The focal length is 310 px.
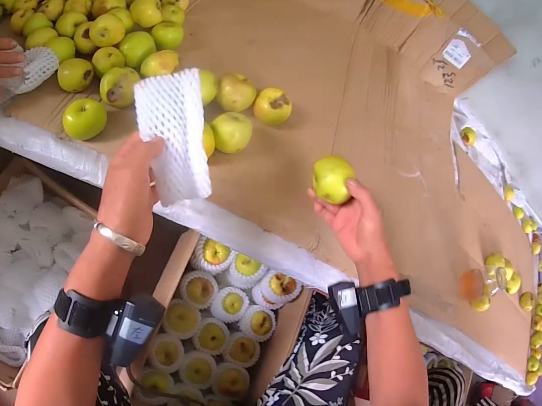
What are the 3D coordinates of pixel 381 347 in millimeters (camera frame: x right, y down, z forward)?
(142, 168, 327)

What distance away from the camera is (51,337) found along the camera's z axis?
188 millimetres

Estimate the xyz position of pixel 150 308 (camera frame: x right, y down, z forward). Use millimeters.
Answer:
(-98, 86, 226)

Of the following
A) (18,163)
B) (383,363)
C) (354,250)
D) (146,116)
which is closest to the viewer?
(146,116)

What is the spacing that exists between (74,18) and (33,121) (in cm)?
22.0

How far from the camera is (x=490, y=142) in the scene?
35.88 inches

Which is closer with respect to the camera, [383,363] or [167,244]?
[383,363]

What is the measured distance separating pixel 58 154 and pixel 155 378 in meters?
0.443

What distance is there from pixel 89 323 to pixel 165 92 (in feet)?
0.701

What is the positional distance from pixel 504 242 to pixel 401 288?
775 millimetres

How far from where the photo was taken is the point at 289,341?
0.566 meters

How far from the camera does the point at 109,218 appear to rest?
8.45 inches

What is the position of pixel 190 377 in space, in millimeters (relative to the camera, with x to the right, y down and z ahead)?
(-155, 351, 527)

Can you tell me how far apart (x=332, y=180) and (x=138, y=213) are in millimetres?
231

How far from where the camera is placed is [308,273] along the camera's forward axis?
0.438 m

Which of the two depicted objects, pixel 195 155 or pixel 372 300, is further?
pixel 372 300

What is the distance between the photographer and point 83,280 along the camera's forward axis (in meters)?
0.203

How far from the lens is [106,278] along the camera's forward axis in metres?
0.212

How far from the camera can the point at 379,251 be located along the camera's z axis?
355mm

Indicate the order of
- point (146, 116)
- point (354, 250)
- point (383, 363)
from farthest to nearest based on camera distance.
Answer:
point (354, 250) → point (383, 363) → point (146, 116)

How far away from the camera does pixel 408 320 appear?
13.03 inches

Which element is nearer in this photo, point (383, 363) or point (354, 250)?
point (383, 363)

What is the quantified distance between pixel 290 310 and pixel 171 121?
0.501 m
